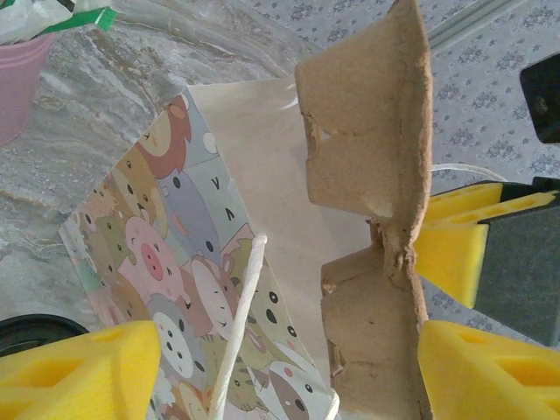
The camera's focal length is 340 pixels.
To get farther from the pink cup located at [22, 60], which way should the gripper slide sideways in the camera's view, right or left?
right
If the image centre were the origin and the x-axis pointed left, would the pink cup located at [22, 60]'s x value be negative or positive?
positive
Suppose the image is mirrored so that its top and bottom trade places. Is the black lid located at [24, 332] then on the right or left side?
left
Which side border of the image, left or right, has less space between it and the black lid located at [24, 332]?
left
